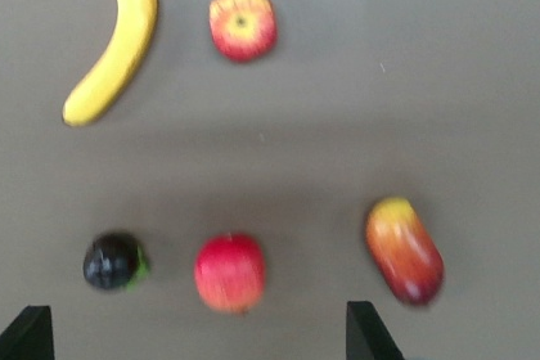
Input: Let me know whether the apple at <228, 271> exceeds 20 cm in width. Answer yes or no.
Output: No.
Input: In the real world, how wide is the small dark purple fruit at <115, 259>?
Output: 6.5 cm.
Input: In this picture, how far from the camera is the apple at <228, 271>?
Output: 50.5 cm.
